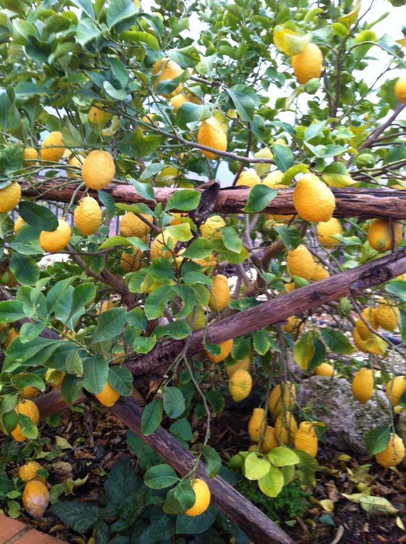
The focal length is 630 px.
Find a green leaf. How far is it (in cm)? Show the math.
Pixel: (151, 417)
Edges: (144, 436), (159, 398)
Apparent size = √((159 - 144)² + (436 - 398)²) = 41 px
Actual size ≈ 8.0 cm
Distance = focal length × actual size / apparent size = 630 × 8.0 / 41 = 122.9 cm
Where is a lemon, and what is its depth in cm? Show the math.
Pixel: (313, 199)
Edges: (301, 176), (324, 221)
Apparent size = √((324 - 301)² + (221 - 176)²) = 51 px
Actual size ≈ 8.6 cm
Distance = focal length × actual size / apparent size = 630 × 8.6 / 51 = 106.2 cm
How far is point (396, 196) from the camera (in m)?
1.130
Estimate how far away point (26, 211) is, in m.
1.167
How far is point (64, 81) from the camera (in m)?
1.079
